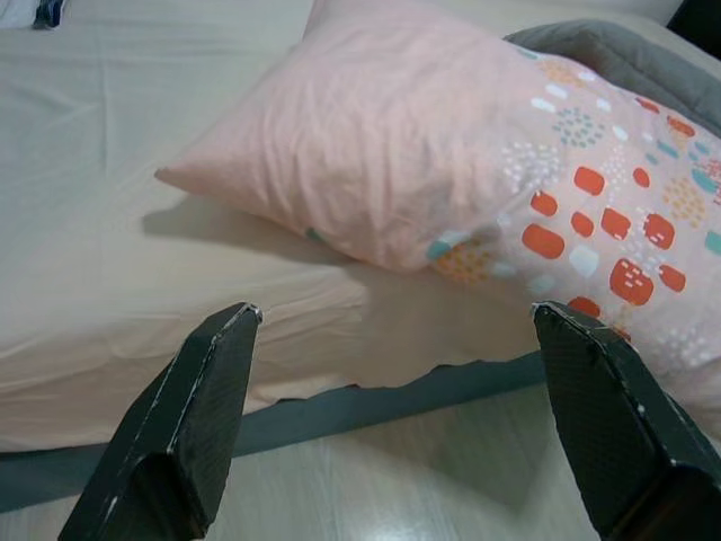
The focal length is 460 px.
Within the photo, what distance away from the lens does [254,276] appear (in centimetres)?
47.6

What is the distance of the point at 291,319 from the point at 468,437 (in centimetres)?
51.6

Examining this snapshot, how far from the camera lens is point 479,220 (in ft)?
1.326

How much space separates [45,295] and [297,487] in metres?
0.492

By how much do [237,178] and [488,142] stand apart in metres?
0.231

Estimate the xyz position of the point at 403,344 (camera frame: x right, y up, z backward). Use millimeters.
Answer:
(49, -92, -584)

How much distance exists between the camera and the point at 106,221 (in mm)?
516

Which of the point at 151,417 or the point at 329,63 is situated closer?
the point at 151,417

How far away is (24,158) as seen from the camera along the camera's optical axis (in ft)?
1.907

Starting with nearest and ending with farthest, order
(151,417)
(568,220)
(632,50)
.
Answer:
(151,417), (568,220), (632,50)

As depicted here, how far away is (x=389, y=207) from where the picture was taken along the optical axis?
417 mm

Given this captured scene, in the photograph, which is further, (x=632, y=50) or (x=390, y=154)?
(x=632, y=50)

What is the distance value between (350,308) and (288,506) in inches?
16.50

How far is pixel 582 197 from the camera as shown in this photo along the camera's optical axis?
1.364ft

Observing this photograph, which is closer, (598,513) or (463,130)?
(598,513)

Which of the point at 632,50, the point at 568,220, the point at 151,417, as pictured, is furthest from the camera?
the point at 632,50

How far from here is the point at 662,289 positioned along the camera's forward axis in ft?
1.383

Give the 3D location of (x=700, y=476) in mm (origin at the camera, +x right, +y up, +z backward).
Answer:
(46, -28, -63)

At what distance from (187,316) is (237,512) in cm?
42.3

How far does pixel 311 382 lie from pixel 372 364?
87 millimetres

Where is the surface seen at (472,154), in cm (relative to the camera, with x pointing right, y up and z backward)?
(9.6, 10.4, -41.4)

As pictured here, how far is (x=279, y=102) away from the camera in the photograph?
0.425 metres

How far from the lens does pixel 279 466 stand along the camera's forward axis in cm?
77.4
